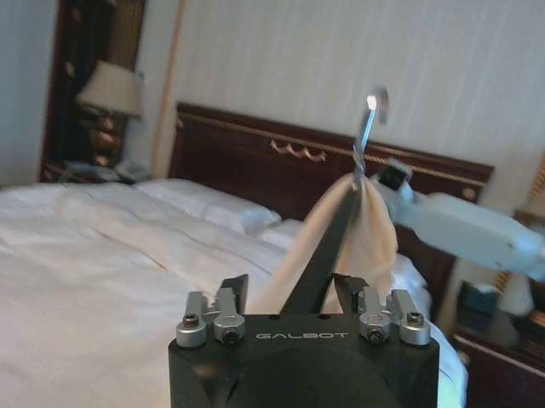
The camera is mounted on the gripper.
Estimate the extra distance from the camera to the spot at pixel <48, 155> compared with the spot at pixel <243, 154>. The depth of the spot at pixel <48, 155> minus the depth of the spot at pixel <243, 154> comes out to 1.11 m.
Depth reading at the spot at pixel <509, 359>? The camera depth at the spot at pixel <509, 359> is 1.13 m.
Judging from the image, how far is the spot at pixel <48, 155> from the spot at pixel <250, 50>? The vector from the spot at pixel <48, 155> to the spot at pixel <250, 50> has a length of 2.38 m.
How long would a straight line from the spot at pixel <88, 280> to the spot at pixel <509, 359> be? Taking depth into account, the spot at pixel <88, 280> and the spot at pixel <509, 359> are 1.34 m apart.
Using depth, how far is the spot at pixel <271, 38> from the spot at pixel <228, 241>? The spot at pixel <271, 38> and the spot at pixel <228, 241> are 1.44 m apart.
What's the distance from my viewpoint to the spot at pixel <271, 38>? The depth of the spot at pixel <271, 38> is 2.06 m.
